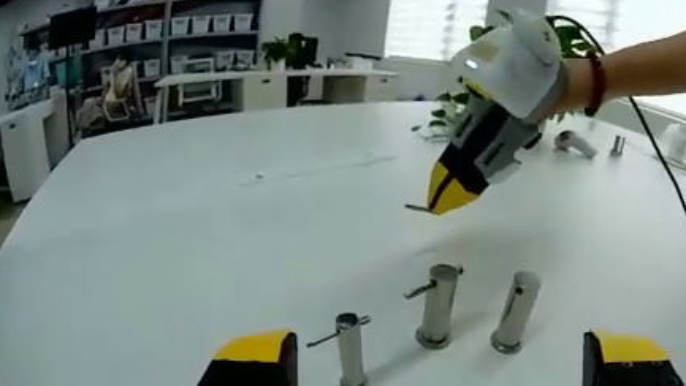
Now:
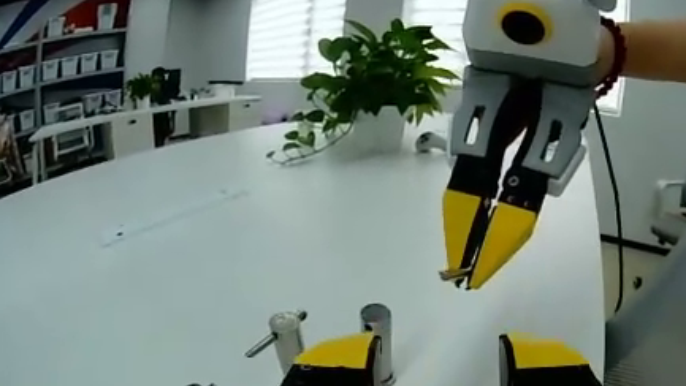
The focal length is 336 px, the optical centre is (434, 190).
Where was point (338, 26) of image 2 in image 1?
[481, 15]
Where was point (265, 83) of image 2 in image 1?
[403, 61]
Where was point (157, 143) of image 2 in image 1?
[289, 103]
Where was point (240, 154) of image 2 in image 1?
[383, 124]
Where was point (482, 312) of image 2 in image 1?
[605, 304]
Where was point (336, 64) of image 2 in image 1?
hidden
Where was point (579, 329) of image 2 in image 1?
[683, 338]
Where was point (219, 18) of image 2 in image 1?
out of view
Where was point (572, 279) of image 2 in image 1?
out of view
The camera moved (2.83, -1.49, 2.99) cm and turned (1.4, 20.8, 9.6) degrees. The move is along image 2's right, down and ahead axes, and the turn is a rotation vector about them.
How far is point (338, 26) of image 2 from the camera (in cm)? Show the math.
Same point in image 1: (481, 15)
Lens distortion: too large to triangulate
Estimated depth ≈ 292.7 cm
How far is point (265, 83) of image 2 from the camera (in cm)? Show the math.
Same point in image 1: (403, 61)
Lens distortion: too large to triangulate
Estimated depth ≈ 348.3 cm
